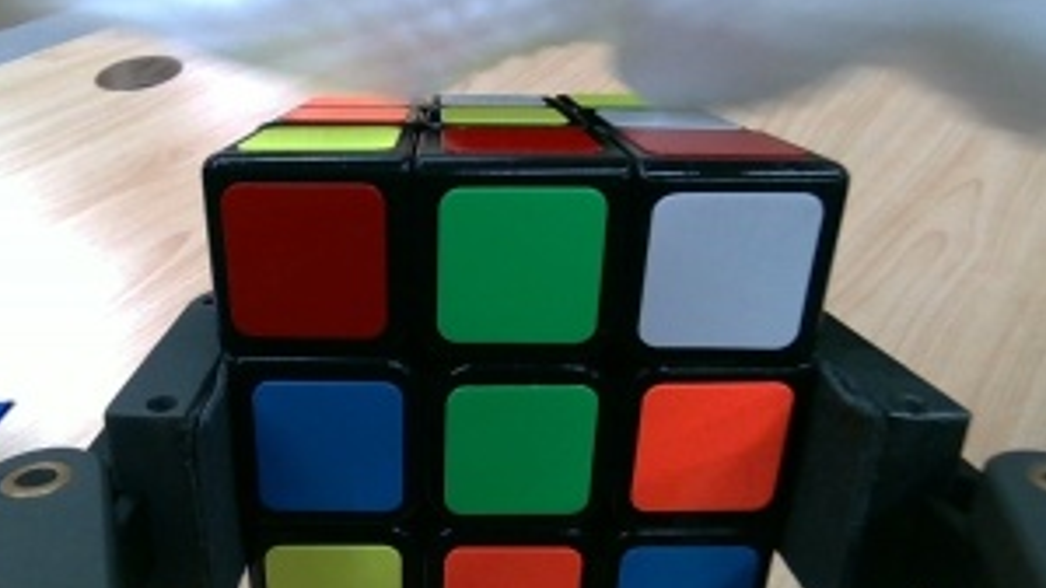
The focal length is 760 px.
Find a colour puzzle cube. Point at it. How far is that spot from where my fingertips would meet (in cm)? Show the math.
Where the fingertips would meet: at (479, 372), depth ≈ 11.4 cm
Colour puzzle cube: at (523, 271), depth ≈ 7.3 cm
Ahead = object depth - fingertip depth = 7.3 - 11.4 = -4.1 cm
Right of the fingertips ≈ 0.1 cm
Down from the fingertips ≈ -1.2 cm
Straight-line distance = √(ahead² + right² + down²) = √((-4.1)² + 0.1² + (-1.2)²) = 4.3 cm
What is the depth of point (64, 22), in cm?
155.0
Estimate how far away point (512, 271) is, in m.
0.073
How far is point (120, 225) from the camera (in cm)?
31.5
